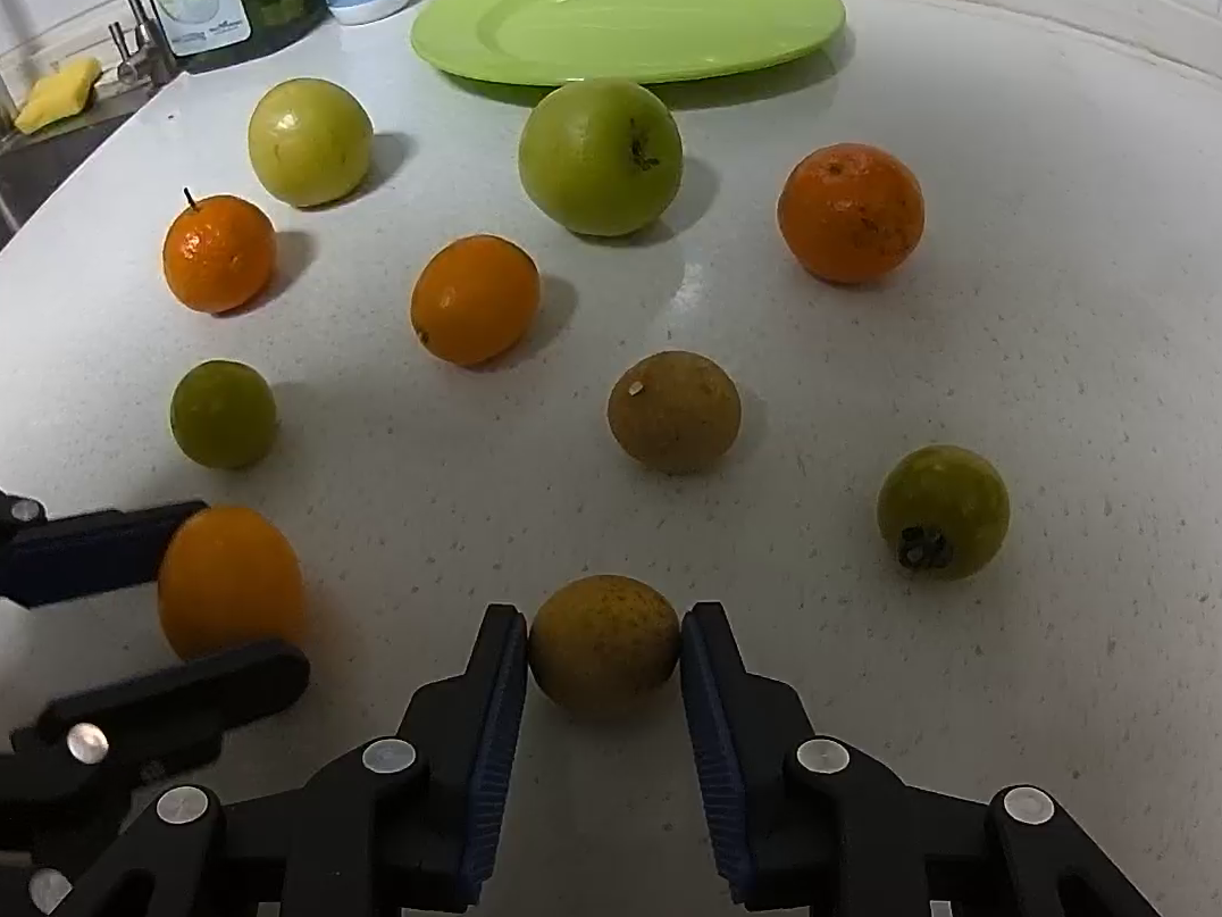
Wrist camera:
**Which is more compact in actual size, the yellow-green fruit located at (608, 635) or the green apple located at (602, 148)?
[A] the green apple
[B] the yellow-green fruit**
B

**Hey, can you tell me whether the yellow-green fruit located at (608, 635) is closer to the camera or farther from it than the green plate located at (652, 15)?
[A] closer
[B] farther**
A

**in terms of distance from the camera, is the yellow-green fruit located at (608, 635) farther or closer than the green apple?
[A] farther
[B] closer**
B

